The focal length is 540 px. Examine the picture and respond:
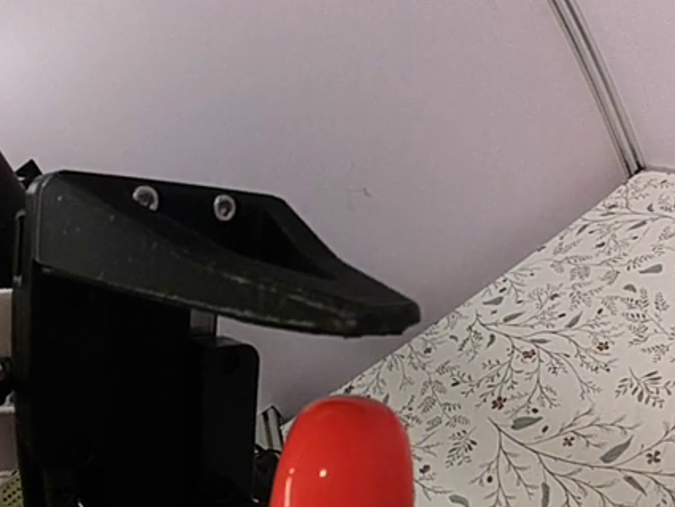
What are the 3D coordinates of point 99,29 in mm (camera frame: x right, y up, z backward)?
(-323, 307, -648)

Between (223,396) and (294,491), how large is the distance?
0.088 m

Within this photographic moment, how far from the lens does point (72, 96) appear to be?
2.158 ft

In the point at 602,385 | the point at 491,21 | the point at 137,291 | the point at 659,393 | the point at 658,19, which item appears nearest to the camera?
the point at 137,291

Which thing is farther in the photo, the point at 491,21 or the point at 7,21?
the point at 491,21

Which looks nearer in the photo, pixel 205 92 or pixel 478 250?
pixel 205 92

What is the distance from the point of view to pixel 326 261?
0.107 metres

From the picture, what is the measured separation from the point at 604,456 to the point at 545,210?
0.519 metres

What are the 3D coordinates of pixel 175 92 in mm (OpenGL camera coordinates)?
(-218, 218, -690)

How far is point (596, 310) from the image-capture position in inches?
22.48

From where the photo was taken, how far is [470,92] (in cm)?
77.7

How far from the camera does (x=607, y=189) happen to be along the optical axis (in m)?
0.861

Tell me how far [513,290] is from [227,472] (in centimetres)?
63.0

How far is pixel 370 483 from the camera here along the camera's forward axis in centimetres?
6.5

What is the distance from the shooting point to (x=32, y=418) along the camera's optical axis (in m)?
0.111

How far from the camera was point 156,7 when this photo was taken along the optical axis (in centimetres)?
65.9

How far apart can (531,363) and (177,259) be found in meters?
0.548

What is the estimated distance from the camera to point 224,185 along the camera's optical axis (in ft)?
2.395

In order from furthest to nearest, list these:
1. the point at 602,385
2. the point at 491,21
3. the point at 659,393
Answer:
the point at 491,21 > the point at 602,385 > the point at 659,393

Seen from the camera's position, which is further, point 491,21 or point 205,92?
point 491,21

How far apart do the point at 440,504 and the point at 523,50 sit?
0.670 metres

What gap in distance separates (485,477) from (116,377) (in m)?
0.422

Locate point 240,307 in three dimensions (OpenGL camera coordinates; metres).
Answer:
(-0.015, -0.008, -0.084)
